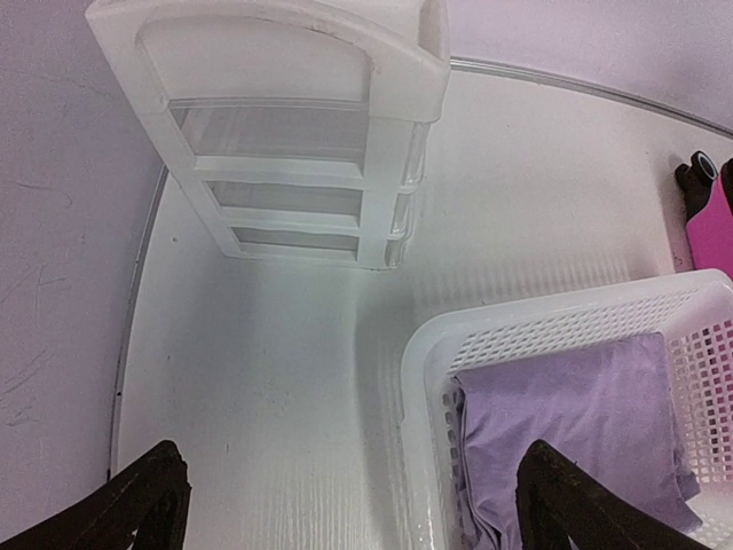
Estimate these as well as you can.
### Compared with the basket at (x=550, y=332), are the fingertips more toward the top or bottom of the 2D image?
bottom

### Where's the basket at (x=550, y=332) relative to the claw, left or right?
right

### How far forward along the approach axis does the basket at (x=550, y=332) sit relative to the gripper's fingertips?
6.4 in

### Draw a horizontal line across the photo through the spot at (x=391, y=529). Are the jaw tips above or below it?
above

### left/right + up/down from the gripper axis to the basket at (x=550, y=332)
5.9 in to the right and 2.9 in down

